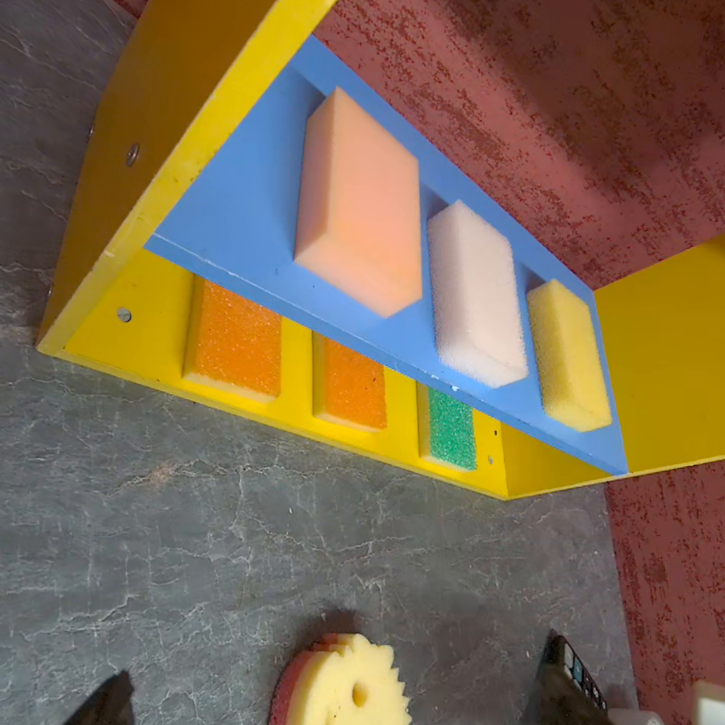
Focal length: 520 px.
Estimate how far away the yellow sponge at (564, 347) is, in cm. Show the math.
Actual size ≈ 12.2 cm
Edges: (551, 281), (582, 431)
Apparent size = √((582 - 551)² + (431 - 281)²) = 153 px
Depth = focal length · actual size / apparent size = 520 · 12.2 / 153 = 41.5 cm
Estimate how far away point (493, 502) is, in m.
0.606
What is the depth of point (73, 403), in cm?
32.2
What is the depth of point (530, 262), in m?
0.487
